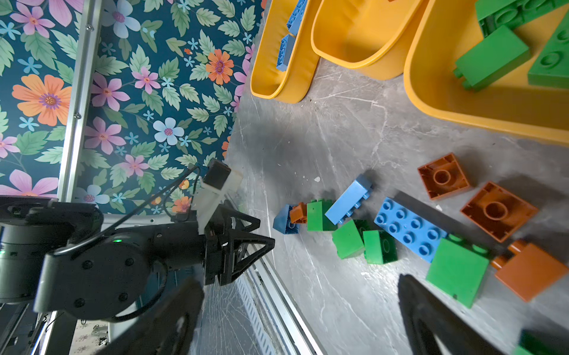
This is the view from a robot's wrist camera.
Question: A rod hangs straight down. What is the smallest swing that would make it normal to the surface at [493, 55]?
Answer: 3°

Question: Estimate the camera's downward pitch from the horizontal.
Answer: 35°

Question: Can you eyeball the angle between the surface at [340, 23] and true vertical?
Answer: 8°

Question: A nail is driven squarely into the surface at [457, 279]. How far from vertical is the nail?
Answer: 3°

